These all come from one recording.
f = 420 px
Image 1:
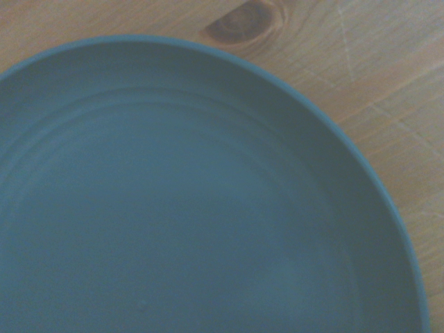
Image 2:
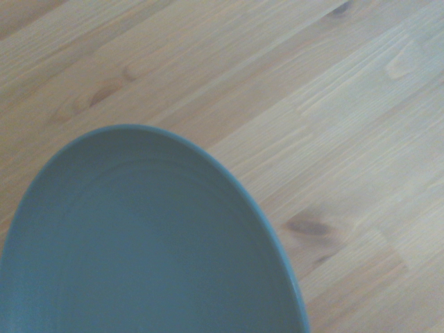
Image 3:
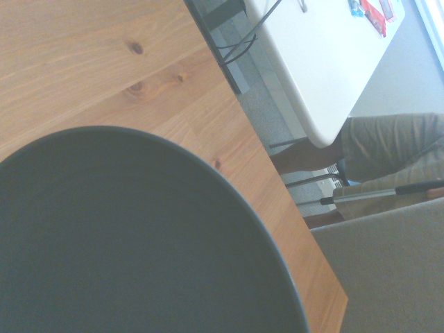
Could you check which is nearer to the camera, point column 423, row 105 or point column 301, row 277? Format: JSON {"estimate": "point column 301, row 277"}
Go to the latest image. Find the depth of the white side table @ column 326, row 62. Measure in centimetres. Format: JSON {"estimate_cm": 83.9}
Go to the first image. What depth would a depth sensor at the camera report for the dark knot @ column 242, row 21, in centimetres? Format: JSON {"estimate_cm": 16.3}
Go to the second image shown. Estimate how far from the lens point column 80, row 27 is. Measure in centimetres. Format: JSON {"estimate_cm": 41.1}
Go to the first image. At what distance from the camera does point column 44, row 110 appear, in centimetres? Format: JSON {"estimate_cm": 16.8}
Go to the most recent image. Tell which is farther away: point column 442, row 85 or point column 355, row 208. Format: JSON {"estimate": "point column 442, row 85"}
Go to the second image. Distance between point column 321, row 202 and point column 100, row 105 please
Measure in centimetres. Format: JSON {"estimate_cm": 22.1}
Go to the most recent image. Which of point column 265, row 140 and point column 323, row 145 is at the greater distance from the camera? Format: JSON {"estimate": "point column 265, row 140"}
